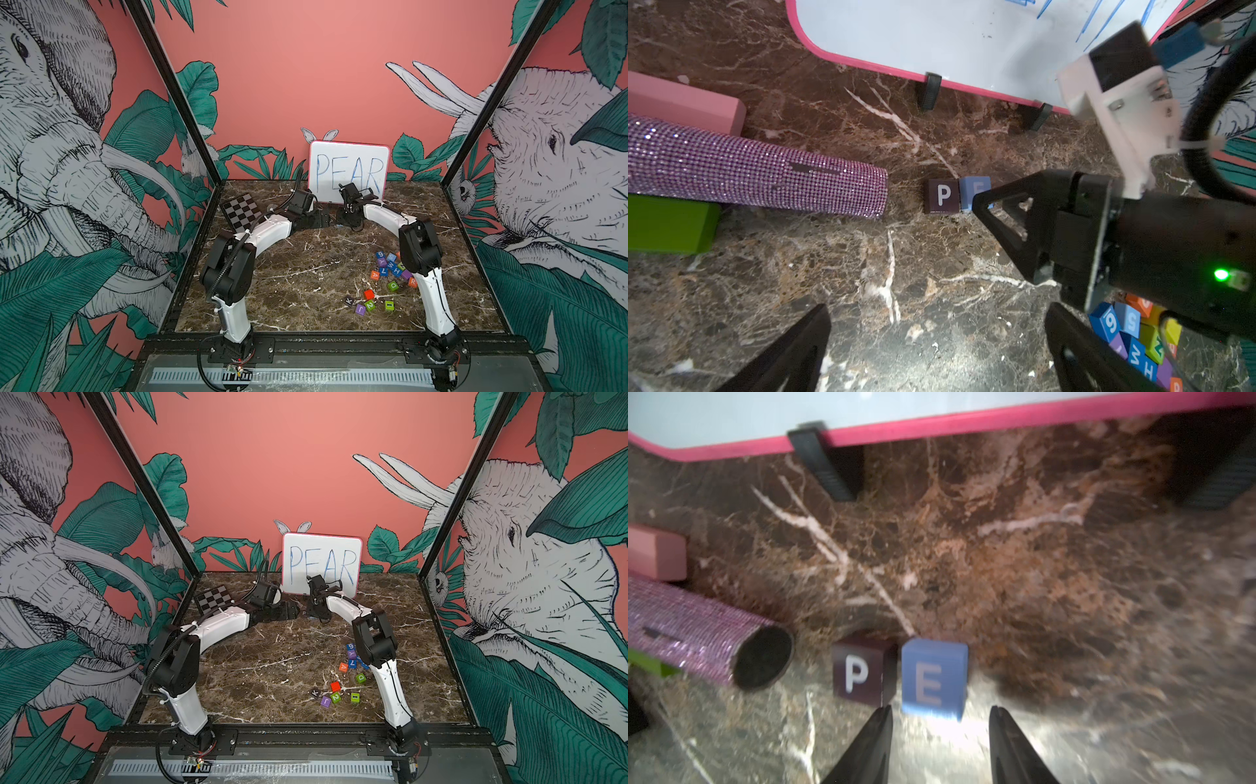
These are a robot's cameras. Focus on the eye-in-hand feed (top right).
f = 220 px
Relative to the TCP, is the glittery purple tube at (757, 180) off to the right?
No.
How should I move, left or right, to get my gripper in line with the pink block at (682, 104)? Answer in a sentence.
To grasp the pink block at (682, 104), the jaws have to slide left.
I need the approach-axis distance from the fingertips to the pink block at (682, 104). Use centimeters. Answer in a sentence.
The pink block at (682, 104) lies ahead of the gripper tips, along the gripper axis, by 8.2 cm.
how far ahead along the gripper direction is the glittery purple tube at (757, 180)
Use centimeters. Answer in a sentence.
The remaining forward travel before the fingers are even with the glittery purple tube at (757, 180) is 5.5 cm.
